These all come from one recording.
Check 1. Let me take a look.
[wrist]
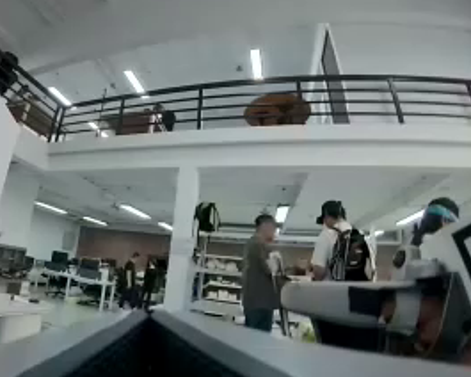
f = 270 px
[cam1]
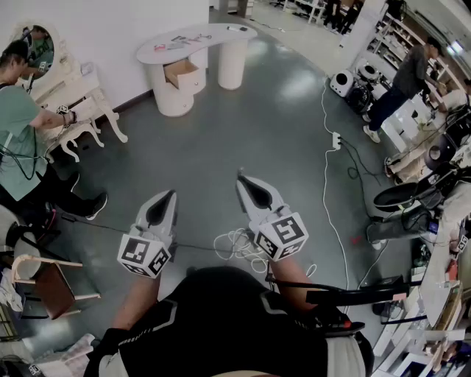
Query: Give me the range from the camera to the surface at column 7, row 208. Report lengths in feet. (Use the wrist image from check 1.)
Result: ~12.7 feet.
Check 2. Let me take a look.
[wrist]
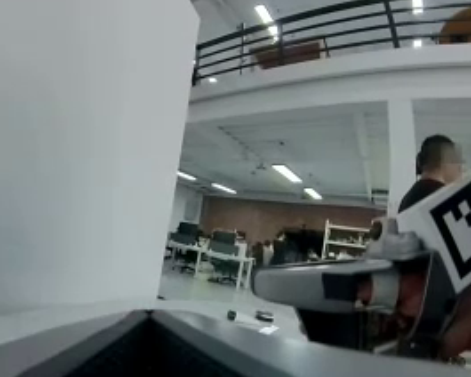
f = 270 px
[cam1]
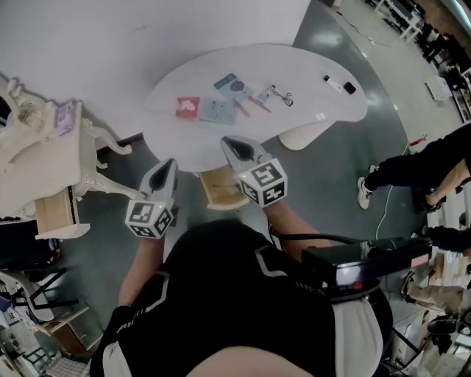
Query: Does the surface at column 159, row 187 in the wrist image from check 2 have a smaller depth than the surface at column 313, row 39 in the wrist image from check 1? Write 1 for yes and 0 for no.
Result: 1
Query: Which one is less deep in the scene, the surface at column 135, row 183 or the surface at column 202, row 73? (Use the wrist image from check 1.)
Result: The surface at column 135, row 183.
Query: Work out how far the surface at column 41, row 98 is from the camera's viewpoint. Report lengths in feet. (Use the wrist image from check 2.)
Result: ~1.8 feet.
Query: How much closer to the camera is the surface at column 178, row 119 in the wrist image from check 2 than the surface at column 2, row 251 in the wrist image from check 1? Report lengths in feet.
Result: 8.5 feet.
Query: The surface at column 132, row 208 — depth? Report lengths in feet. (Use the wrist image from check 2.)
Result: ~2.8 feet.
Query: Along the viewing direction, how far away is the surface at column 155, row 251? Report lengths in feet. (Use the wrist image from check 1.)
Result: ~22.3 feet.
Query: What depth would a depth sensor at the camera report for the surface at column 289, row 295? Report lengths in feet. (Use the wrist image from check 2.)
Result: ~0.7 feet.
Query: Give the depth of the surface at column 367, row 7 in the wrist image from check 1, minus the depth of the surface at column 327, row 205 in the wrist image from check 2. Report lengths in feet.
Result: -8.0 feet.
